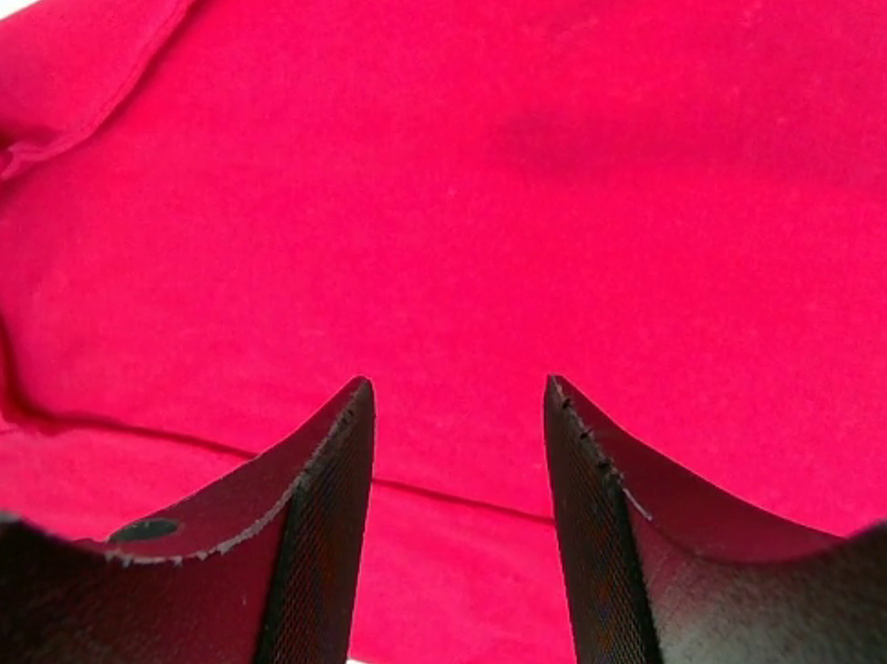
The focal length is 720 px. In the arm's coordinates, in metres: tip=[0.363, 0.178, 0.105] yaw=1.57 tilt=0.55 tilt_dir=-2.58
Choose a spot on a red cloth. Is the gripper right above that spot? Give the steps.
Red cloth: at (455, 121)
Going straight down, the gripper lands at: (553, 232)
Error right in the picture ≈ -0.032 m
Error up in the picture ≈ 0.034 m
Picture right, in the arm's axes = (cos(yaw), sin(yaw)) = (cos(1.57), sin(1.57)) = (0.001, 1.000)
Picture up, in the arm's axes = (-sin(yaw), cos(yaw)) = (-1.000, 0.001)
Move = error right · picture right + error up · picture up = -0.032 · (0.001, 1.000) + 0.034 · (-1.000, 0.001) = (-0.034, -0.032) m
Target = tip + move = (0.363, 0.178) + (-0.034, -0.032) = (0.329, 0.146) m
Length of the move = √((-0.034)² + (-0.032)²) = 0.047 m
Lined up (within 0.02 m)? 0.047 ≥ 0.02, so no
